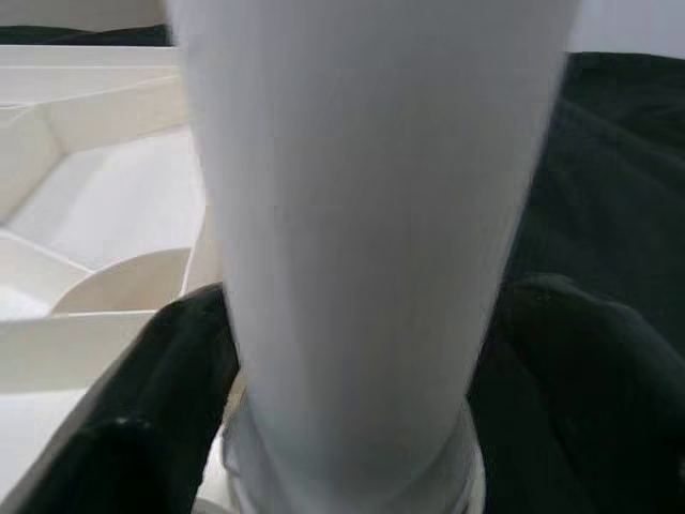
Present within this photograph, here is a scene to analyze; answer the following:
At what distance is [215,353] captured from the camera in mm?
71

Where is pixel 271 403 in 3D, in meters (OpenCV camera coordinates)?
(-0.011, 0.023, 0.067)

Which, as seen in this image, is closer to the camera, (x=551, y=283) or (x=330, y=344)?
(x=330, y=344)

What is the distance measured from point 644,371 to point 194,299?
2.86 inches

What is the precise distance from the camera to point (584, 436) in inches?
2.69

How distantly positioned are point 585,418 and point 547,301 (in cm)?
2.1

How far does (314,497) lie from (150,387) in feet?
0.110

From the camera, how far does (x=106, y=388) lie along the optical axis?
6.1 centimetres

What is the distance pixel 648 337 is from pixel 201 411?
6.9 centimetres

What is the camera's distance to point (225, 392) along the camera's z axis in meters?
0.073

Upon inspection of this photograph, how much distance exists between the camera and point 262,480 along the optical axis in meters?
0.078

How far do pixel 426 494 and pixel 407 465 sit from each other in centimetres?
1.1

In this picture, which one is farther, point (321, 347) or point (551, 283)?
point (551, 283)

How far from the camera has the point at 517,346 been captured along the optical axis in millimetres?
88

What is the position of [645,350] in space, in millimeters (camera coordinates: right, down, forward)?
(44, 15, 63)

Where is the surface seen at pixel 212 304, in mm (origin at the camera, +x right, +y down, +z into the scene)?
(-23, 10, 78)

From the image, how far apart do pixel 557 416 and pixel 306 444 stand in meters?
0.044

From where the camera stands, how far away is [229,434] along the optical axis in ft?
0.279

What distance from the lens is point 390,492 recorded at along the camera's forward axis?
0.070 m

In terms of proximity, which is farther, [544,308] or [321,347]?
[544,308]

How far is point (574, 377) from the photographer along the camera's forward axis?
71mm
